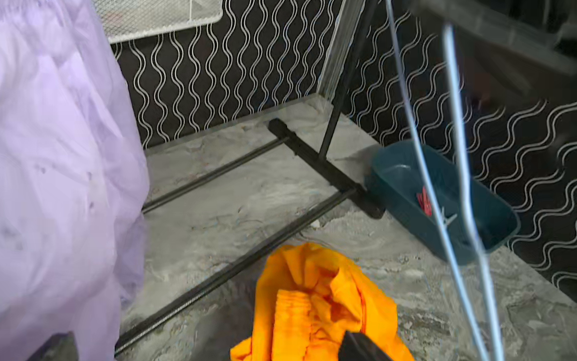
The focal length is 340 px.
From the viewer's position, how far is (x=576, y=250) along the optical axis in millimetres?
719

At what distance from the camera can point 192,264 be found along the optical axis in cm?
55.8

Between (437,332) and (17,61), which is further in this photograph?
(437,332)

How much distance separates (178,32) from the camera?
24.41 inches

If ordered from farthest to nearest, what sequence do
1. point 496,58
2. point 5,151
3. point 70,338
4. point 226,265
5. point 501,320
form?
point 501,320 > point 226,265 > point 496,58 > point 5,151 > point 70,338

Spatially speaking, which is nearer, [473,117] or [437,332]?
[437,332]

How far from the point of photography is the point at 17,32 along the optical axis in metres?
0.13

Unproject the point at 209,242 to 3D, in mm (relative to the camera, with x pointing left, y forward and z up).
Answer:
(146, 593, -105)

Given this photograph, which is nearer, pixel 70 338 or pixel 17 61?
pixel 70 338

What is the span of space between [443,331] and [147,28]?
618 millimetres

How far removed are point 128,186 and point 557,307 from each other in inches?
28.69

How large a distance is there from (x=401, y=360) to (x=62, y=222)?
1.331 ft

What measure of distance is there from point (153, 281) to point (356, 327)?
0.33m

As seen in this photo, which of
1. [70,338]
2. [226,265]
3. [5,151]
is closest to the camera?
[70,338]

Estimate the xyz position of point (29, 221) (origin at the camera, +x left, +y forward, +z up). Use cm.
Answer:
(11.5, 12.8, -1.7)

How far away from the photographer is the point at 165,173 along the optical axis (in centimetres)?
67.1

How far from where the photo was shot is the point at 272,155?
0.78 m

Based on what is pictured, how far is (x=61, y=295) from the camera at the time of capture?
0.16 m

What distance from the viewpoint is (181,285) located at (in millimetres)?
529

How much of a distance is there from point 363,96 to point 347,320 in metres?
0.71

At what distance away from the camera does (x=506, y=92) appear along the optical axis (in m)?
0.20

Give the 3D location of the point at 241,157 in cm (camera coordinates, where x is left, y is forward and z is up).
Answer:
(11.4, 75.7, 5.1)

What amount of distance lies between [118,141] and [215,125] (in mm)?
609
